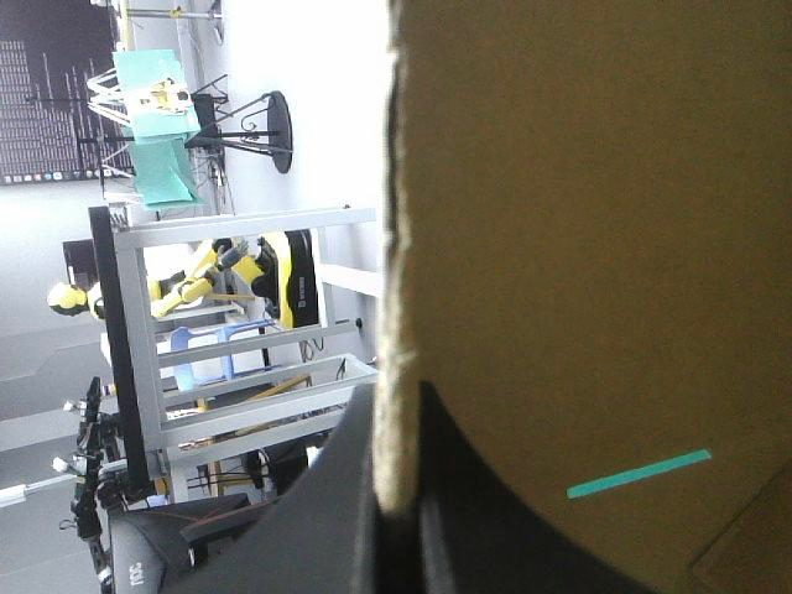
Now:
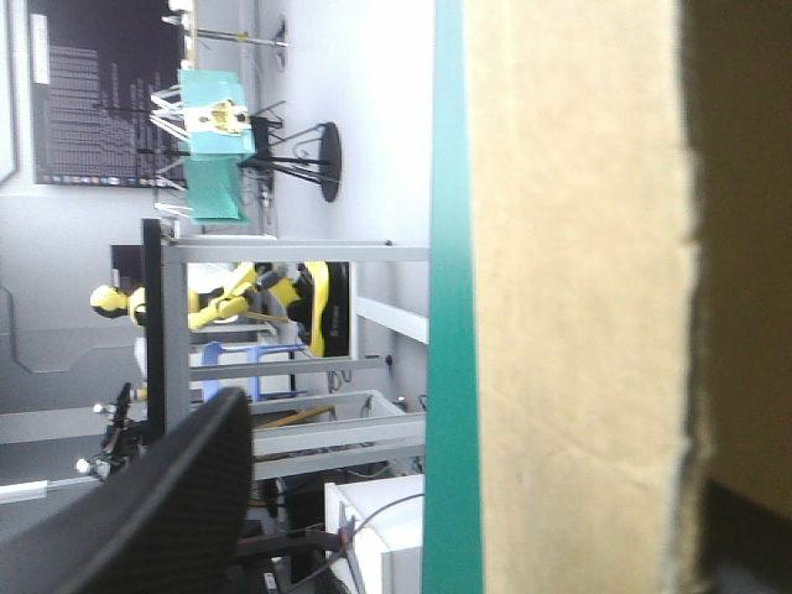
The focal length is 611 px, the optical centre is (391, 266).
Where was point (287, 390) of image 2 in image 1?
[261, 366]
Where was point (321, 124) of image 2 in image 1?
[266, 94]
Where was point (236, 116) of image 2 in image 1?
[177, 95]
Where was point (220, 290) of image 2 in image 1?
[181, 274]
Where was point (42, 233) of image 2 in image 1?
out of view
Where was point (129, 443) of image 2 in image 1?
[104, 436]
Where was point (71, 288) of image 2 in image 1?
[25, 291]
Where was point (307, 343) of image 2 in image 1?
[276, 317]
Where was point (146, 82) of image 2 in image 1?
[80, 69]
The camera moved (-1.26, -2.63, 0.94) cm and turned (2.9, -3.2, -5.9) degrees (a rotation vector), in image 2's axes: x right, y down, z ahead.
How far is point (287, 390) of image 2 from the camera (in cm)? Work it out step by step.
In image 1: (261, 366)
Lens distortion: small
With the camera's turn undone = (261, 366) rotated by (-2.9, 3.2, 5.9) degrees = (284, 385)
Shift in y = 385 − 390 = -5 px, too small to triangulate
Estimated depth ≈ 352.9 cm
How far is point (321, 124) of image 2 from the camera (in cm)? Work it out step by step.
In image 1: (266, 94)
Lens distortion: small
With the camera's turn undone = (266, 94) rotated by (-2.9, 3.2, 5.9) degrees = (319, 118)
Shift in y = 118 − 124 = -6 px, too small to triangulate
Estimated depth ≈ 347.0 cm
